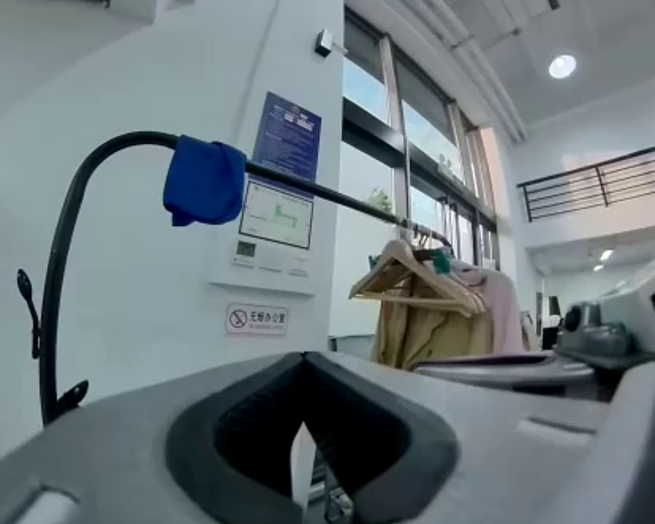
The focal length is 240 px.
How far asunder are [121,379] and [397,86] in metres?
3.038

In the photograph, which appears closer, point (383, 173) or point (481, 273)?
point (481, 273)

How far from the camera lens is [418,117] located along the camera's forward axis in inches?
99.57

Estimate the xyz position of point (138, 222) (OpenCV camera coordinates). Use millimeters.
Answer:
(-590, -115, 609)

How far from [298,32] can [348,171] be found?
992mm

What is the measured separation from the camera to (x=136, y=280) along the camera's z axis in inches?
23.88

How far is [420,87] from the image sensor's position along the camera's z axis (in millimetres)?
2835

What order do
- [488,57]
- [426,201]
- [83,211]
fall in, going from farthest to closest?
[488,57] > [426,201] > [83,211]

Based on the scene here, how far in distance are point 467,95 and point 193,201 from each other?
15.497ft

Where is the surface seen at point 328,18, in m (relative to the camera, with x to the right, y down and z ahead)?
(0.052, -1.724, 1.213)

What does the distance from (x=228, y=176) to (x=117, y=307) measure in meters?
0.596

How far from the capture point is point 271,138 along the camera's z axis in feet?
2.907

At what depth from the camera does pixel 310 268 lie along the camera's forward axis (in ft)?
3.174

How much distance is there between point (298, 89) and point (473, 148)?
4.063 m

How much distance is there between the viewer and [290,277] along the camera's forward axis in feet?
2.978

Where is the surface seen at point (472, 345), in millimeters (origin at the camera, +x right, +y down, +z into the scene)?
(366, 215, 554)

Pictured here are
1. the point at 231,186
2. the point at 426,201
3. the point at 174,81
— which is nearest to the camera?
the point at 231,186

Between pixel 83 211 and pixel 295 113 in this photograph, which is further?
pixel 295 113

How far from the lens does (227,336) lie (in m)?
0.787

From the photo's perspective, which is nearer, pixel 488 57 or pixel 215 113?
pixel 215 113

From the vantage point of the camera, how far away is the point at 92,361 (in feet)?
1.652

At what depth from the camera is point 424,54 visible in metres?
2.583

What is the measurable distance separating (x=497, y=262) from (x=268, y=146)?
3998 mm
